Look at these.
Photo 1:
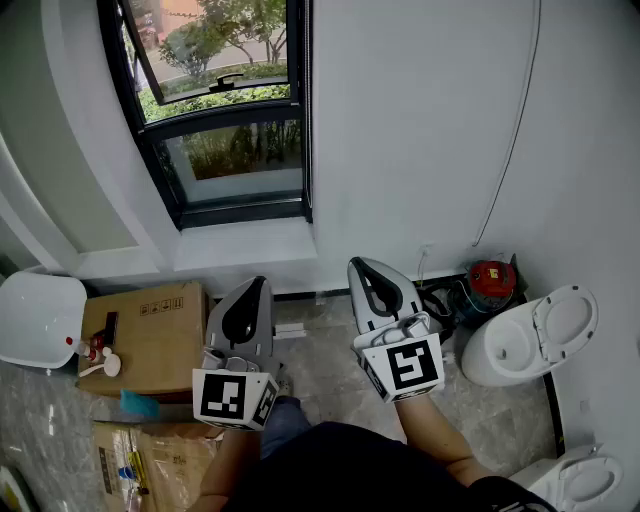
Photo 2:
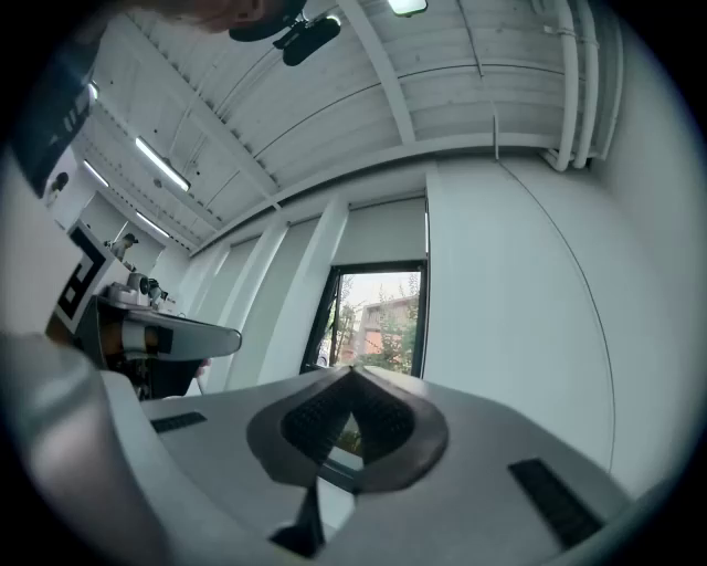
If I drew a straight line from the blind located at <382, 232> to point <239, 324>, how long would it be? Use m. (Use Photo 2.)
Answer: 1.56
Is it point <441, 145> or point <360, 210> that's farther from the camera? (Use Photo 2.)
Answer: point <360, 210>
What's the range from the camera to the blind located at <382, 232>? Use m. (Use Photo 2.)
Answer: 1.24
